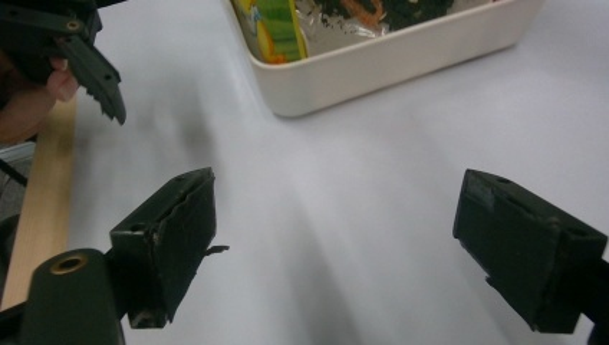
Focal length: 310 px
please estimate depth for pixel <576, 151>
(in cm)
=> 19cm from the camera.
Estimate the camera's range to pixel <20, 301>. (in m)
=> Depth: 0.18m.
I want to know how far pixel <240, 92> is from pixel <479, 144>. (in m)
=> ~0.18m
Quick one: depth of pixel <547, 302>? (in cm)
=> Roughly 6cm from the viewpoint.
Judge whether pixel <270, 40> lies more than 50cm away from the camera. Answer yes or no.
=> no
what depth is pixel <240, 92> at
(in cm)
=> The camera is 25cm from pixel <240, 92>.
